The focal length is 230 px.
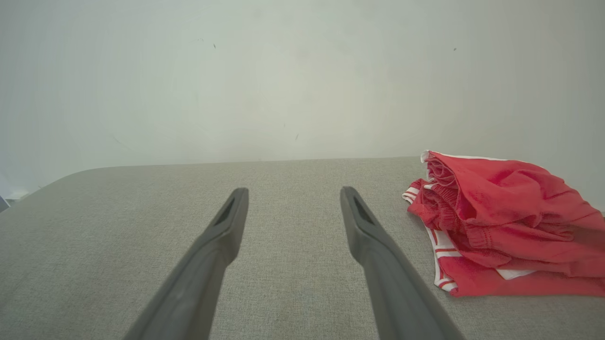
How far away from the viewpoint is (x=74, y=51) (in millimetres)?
578

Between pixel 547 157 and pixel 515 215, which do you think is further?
pixel 547 157

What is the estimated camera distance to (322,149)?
0.641 meters

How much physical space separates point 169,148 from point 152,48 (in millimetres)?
270

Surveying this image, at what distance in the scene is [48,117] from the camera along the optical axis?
2.212ft

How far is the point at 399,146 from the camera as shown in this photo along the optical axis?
615 millimetres

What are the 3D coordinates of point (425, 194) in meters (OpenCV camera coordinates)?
(0.159, 0.030, 0.292)

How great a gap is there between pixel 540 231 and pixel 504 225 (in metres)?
0.039

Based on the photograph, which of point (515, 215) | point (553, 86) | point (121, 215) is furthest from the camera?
point (553, 86)

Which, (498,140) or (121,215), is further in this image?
(498,140)

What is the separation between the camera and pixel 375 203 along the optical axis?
334mm

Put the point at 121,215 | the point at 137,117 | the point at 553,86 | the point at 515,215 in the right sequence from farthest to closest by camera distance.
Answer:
the point at 137,117, the point at 553,86, the point at 121,215, the point at 515,215

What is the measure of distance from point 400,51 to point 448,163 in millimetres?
381

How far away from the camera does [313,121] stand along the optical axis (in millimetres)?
607

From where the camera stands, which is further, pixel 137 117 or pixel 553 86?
pixel 137 117

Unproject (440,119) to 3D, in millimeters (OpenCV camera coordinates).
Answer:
(351, -128, 572)

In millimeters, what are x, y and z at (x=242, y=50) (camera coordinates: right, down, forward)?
(-137, -285, 545)

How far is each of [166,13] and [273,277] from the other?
0.621 m

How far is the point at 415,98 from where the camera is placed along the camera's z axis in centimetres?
55.6

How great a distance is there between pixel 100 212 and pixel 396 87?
639 mm

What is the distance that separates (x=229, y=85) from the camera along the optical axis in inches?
22.99

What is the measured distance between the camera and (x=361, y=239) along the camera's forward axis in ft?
0.281

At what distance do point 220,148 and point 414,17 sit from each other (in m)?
0.575
